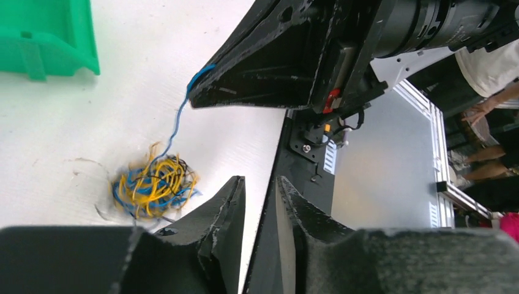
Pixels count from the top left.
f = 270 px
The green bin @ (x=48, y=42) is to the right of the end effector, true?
No.
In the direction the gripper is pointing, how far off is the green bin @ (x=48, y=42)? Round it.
Around 0.14 m.
